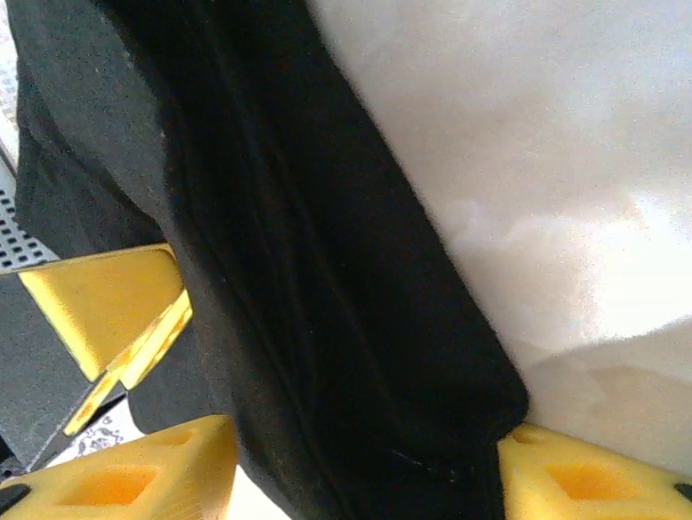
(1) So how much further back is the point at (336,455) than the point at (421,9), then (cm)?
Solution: 2.9 cm
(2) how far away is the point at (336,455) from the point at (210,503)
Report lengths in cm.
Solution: 2.6 cm
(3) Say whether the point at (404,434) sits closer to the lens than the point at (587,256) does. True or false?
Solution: False
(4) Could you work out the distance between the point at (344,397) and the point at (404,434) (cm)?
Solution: 1.4 cm
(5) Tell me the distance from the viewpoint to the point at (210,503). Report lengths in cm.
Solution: 7.4 cm
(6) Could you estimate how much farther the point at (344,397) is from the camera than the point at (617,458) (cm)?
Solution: 2.3 cm
